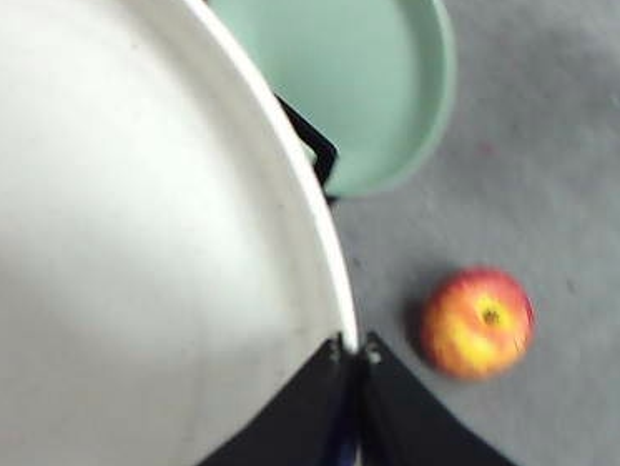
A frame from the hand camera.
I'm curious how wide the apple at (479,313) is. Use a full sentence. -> In reality, the apple at (479,313) is 7.1 centimeters wide.
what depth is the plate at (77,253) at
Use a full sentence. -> The range from the camera to the plate at (77,253) is 16.0 centimeters.
